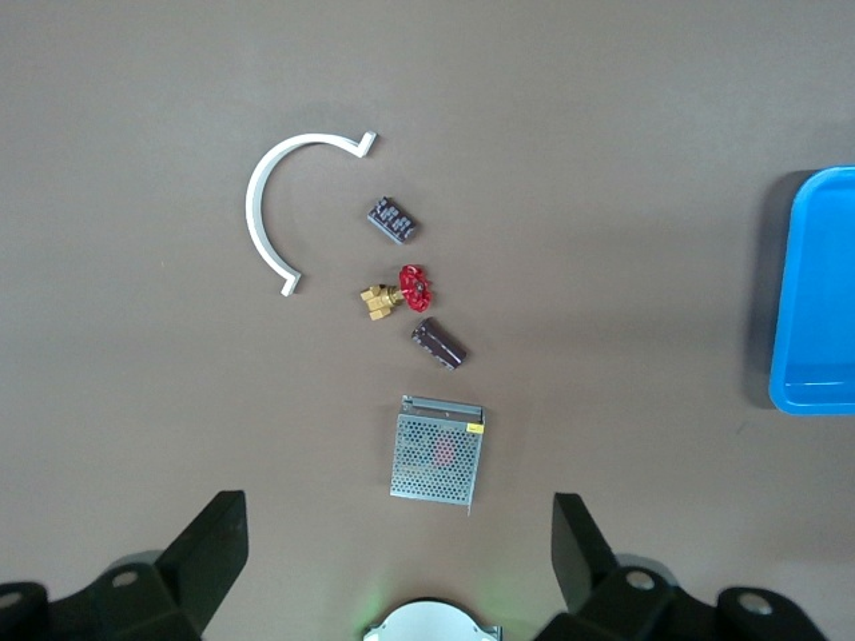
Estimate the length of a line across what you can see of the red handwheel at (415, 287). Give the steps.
Physical size ≈ 4.8 cm
Edges: (415, 266), (415, 310)
Apparent size = 310 − 266 = 44 px
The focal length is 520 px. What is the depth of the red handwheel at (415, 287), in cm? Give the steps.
Depth = focal length × physical size ÷ apparent size = 520 × 4.8 ÷ 44 = 56.7 cm
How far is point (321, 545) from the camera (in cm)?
69.5
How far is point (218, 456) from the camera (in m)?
0.67
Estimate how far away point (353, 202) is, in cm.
56.6
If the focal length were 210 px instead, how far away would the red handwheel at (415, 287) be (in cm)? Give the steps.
Depth = focal length × physical size ÷ apparent size = 210 × 4.8 ÷ 44 = 22.9 cm
